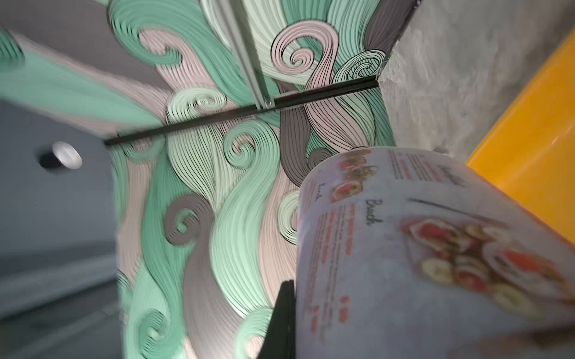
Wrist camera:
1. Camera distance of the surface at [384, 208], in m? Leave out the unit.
0.083
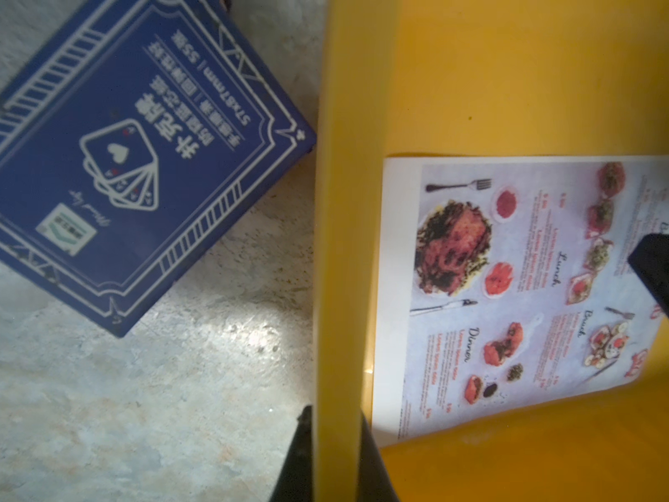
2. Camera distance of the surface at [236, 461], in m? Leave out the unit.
0.142
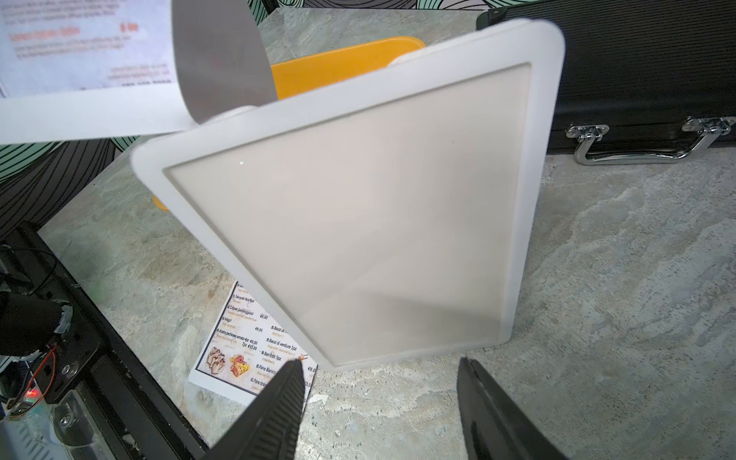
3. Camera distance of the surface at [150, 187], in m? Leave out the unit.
0.106
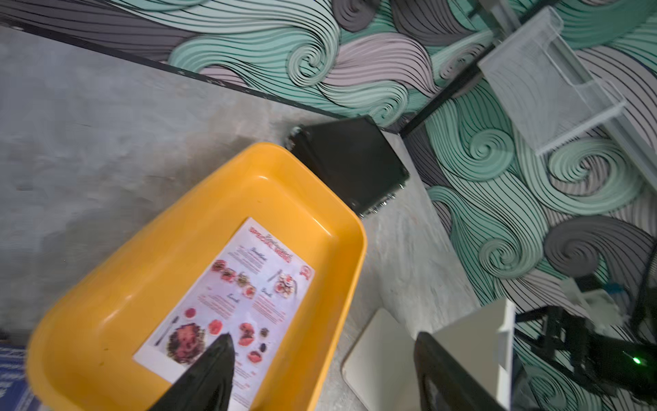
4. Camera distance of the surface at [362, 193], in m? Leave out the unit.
0.472
